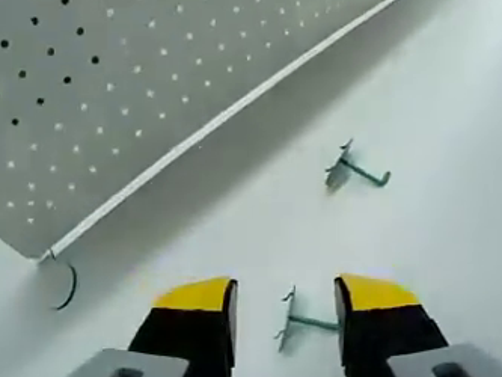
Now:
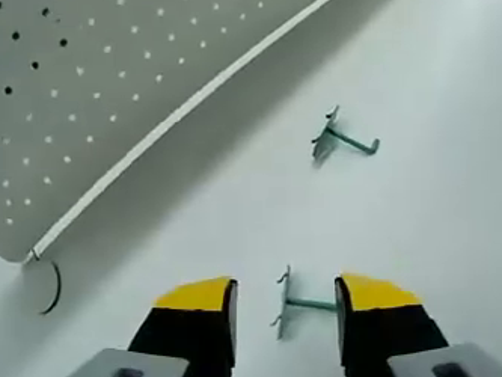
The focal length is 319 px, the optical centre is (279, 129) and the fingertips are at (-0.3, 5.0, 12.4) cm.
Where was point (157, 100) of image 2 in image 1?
[182, 119]
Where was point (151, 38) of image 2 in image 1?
[180, 60]
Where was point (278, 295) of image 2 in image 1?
[282, 312]
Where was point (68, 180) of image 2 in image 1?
[92, 188]
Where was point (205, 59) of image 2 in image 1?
[231, 83]
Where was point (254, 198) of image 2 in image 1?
[267, 220]
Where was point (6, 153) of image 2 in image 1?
[34, 157]
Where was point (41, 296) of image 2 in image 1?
[55, 292]
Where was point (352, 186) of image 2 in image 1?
[362, 213]
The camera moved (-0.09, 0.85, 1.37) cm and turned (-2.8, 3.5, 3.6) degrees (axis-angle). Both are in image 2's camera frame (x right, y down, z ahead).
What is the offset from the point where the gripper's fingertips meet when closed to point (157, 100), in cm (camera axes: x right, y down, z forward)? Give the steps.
Same point in image 1: (182, 119)
Lens distortion: too large to triangulate
Estimated depth ≈ 26.2 cm
Right of the camera ≈ -10.6 cm
Down from the camera ≈ -2.5 cm
Offset = (right, down, depth) − fingertips = (-10.6, -2.5, 26.2) − (-0.3, 5.0, 12.4) = (-10.3, -7.5, 13.8) cm
Between the fingers? no
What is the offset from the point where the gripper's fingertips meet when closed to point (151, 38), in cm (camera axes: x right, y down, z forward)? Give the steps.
Same point in image 1: (180, 60)
Lens distortion: too large to triangulate
Estimated depth ≈ 23.3 cm
Right of the camera ≈ -10.2 cm
Down from the camera ≈ -7.2 cm
Offset = (right, down, depth) − fingertips = (-10.2, -7.2, 23.3) − (-0.3, 5.0, 12.4) = (-9.9, -12.2, 10.9) cm
Between the fingers? no
